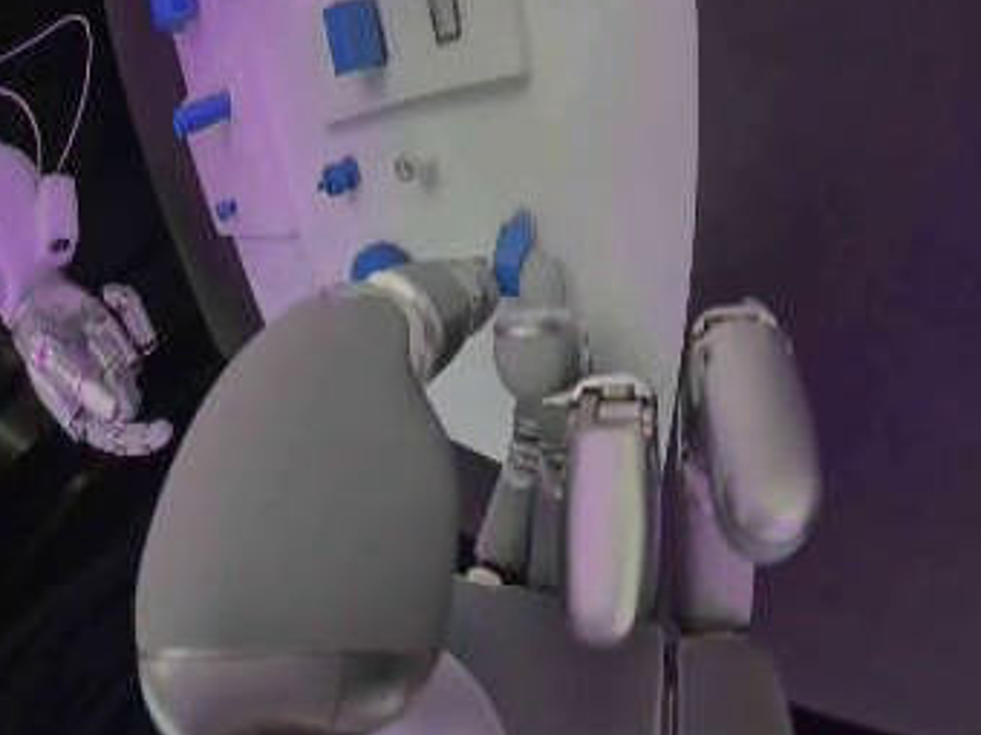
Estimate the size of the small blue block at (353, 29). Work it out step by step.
True size ~ 2.3 cm
Opposite edges: (347, 0), (363, 70)
Apparent size = sqrt((363 - 347)**2 + (70 - 0)**2) = 72 px
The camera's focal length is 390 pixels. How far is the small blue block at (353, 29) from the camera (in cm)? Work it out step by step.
Distance = focal length * true size / apparent size = 390 * 2.3 / 72 = 12.5 cm
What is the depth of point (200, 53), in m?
0.23
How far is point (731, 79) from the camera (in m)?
0.08
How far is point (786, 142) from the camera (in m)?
0.08
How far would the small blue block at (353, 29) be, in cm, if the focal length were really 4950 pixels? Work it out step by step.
Distance = focal length * true size / apparent size = 4950 * 2.3 / 72 = 158.1 cm
